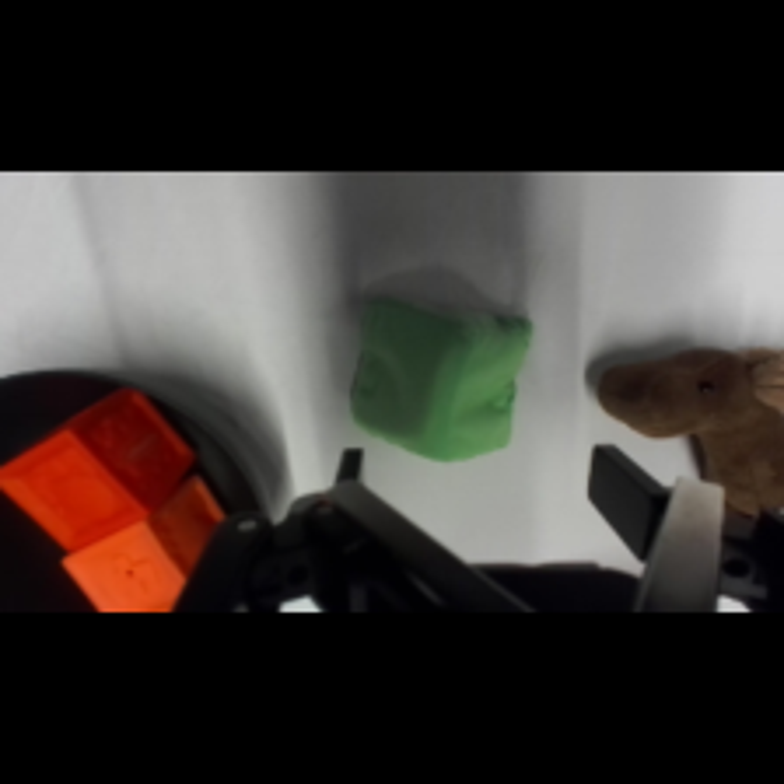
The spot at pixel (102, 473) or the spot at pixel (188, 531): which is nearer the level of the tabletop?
spot at pixel (188, 531)

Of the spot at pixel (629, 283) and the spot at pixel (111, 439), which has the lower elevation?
spot at pixel (629, 283)

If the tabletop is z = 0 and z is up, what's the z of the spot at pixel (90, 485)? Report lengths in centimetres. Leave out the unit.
5.9

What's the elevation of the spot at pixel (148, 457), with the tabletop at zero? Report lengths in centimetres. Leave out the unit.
3.9

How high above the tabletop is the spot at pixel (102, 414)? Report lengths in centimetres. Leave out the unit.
4.5

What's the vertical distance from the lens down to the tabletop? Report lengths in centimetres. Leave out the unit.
25.1

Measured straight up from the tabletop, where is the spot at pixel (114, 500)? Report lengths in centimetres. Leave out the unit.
5.9

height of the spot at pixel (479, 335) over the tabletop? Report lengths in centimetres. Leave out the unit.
4.4

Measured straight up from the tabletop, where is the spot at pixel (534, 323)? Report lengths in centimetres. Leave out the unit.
0.0

